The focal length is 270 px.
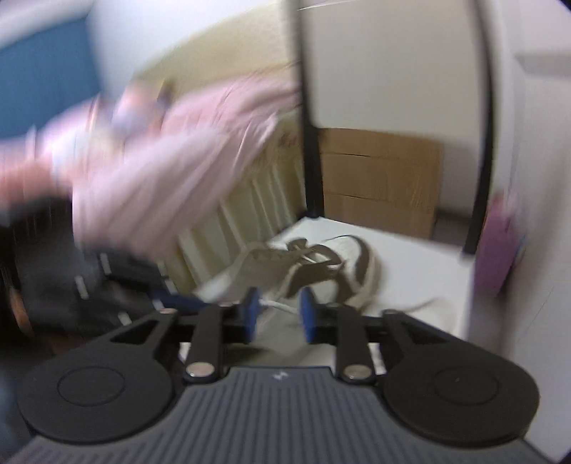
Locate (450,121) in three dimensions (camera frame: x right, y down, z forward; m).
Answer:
(0.246, -0.156, 0.301)

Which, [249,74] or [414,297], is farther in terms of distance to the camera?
[249,74]

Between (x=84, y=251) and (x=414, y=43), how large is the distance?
481 mm

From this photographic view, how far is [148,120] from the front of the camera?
103.5cm

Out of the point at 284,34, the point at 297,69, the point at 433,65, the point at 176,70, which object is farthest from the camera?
the point at 176,70

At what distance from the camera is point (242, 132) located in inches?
30.06

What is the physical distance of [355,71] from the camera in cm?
36.0

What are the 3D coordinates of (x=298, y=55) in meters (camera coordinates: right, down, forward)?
(0.036, -0.311, 0.401)

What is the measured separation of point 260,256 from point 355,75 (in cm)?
32.0

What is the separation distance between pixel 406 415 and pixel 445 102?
1.304 ft

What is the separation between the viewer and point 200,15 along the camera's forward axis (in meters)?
1.173

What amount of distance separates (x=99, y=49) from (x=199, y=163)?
3.051m

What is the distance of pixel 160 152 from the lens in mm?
630

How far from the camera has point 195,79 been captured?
134.3 centimetres

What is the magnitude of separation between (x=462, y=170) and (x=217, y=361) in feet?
4.075

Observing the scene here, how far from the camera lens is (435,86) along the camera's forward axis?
29.1 cm

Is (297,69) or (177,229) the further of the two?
(177,229)

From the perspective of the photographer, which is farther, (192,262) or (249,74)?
(249,74)

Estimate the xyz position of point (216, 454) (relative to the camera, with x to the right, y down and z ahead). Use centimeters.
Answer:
(-1.0, 3.6, 3.1)

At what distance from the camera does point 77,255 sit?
0.611 feet

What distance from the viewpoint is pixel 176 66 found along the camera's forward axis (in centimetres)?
139.4

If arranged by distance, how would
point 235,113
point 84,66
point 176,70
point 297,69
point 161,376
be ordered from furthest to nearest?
point 84,66, point 176,70, point 235,113, point 297,69, point 161,376

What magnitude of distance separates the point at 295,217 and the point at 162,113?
94.7cm
